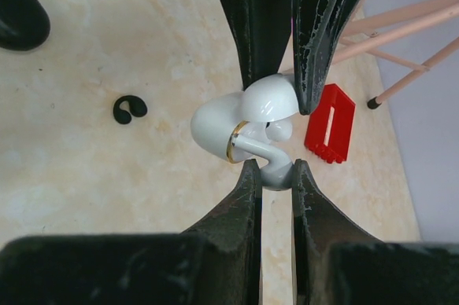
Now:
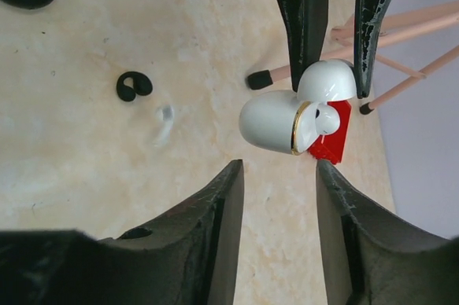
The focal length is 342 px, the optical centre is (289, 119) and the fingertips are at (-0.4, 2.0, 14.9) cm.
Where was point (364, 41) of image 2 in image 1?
[302, 63]
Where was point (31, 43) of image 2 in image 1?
[30, 81]
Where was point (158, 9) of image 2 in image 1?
[149, 32]
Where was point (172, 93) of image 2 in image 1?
[168, 111]
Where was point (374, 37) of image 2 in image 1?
[312, 59]
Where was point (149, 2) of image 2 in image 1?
[139, 27]
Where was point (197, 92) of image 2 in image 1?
[193, 107]
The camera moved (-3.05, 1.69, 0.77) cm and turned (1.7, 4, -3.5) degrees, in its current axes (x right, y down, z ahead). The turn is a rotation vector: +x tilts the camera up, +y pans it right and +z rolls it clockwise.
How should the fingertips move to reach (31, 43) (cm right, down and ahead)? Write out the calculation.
In image 1: (30, 81)
Lens distortion: small
Corrected for the turn = (30, 81) rotated by (-1.7, -4, 3.5) degrees = (-6, 72)
Shift in x = -6 − 31 = -37 px
Pixels from centre = -6 − 289 = -295 px
Depth = (focal length × move right − pixels from centre × move ahead) ÷ shift = (342 × (-3.05) − (-295) × 0.77) ÷ (-37) = (-1043.1 − (-227.15)) ÷ (-37) = -815.95 ÷ (-37) = 22.1 cm
Right of the camera ≈ -17.0 cm
Down from the camera ≈ -5.0 cm
From the fingertips = (right, down, depth) − fingertips = (-17.0, -5.0, 22.1) − (-0.4, 2.0, 14.9) = (-16.6, -7.0, 7.2) cm
Between the fingers? no
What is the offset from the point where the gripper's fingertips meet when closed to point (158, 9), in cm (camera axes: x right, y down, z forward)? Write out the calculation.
In image 1: (149, 32)
Lens distortion: small
Corrected for the turn = (149, 32) rotated by (-1.7, -4, 3.5) degrees = (127, 31)
Shift in x = 127 − 158 = -31 px
Pixels from centre = 127 − 289 = -162 px
Depth = (focal length × move right − pixels from centre × move ahead) ÷ shift = (342 × (-3.05) − (-162) × 0.77) ÷ (-31) = (-1043.1 − (-124.74)) ÷ (-31) = -918.36 ÷ (-31) = 29.6 cm
Right of the camera ≈ -11.4 cm
Down from the camera ≈ -9.6 cm
From the fingertips = (right, down, depth) − fingertips = (-11.4, -9.6, 29.6) − (-0.4, 2.0, 14.9) = (-11.0, -11.6, 14.7) cm
Between the fingers? no
